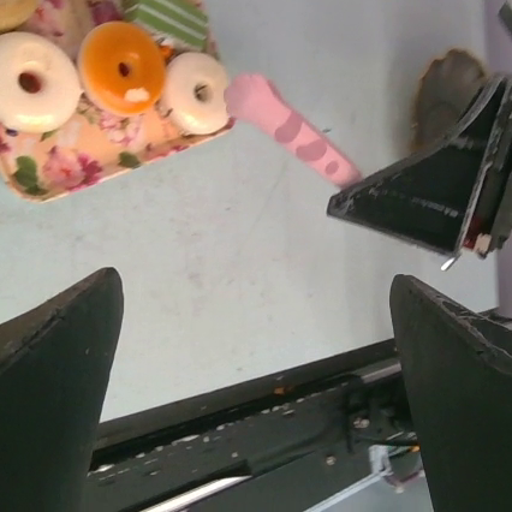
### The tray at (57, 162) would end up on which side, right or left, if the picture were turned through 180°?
Right

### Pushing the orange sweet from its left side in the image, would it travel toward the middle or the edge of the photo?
The middle

